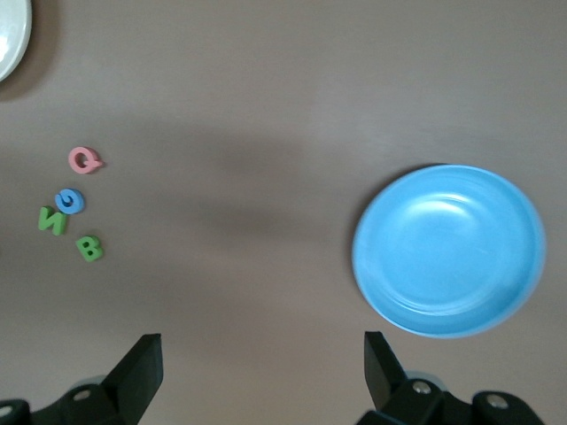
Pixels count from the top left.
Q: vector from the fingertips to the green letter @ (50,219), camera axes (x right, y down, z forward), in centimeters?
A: (-28.8, -5.3, 26.7)
